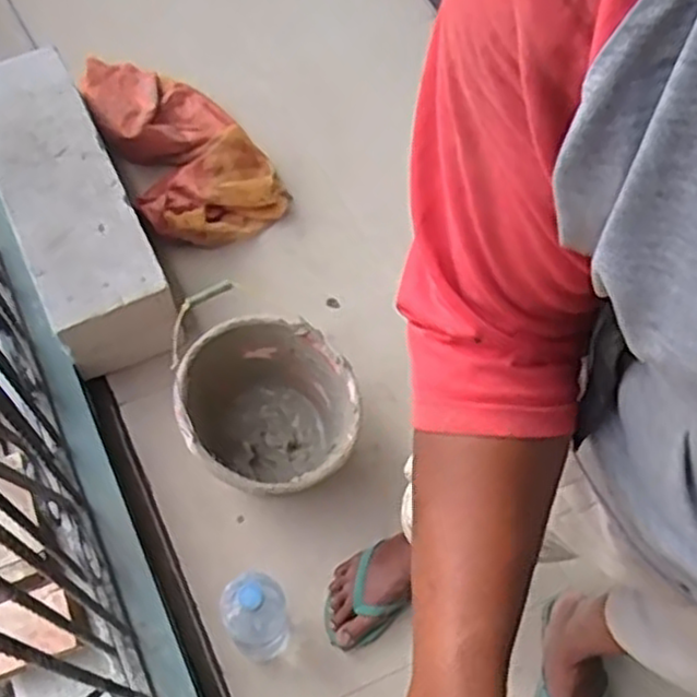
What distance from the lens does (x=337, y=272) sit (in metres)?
1.53

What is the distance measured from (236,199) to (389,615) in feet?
2.69

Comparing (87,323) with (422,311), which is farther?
(87,323)

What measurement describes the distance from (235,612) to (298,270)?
0.73 m

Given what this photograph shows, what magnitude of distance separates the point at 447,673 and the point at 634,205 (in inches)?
9.49

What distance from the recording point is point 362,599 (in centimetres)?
120.7

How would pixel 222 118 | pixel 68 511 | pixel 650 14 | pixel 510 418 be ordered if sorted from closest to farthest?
pixel 650 14 → pixel 510 418 → pixel 68 511 → pixel 222 118

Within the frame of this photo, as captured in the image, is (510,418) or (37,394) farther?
(37,394)

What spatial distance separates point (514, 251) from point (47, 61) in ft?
4.48

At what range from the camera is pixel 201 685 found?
3.797 ft

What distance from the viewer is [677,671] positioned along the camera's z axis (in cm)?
85.4

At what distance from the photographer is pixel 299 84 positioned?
6.964ft

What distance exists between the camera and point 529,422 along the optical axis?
1.408ft

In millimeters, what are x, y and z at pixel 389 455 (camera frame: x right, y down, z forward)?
(65, 185, 1365)

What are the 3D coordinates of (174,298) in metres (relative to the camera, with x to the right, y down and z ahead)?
(-0.295, -0.081, 1.313)

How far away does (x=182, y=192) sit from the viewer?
4.969ft

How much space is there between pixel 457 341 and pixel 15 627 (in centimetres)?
90.7

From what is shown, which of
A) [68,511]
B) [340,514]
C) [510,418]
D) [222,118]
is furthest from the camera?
[222,118]

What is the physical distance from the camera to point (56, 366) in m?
1.29

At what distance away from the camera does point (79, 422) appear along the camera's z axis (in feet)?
4.17

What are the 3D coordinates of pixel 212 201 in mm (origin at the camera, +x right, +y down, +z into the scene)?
(-264, -276, 1515)

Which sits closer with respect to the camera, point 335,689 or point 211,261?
point 335,689

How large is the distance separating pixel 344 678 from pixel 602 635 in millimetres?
379
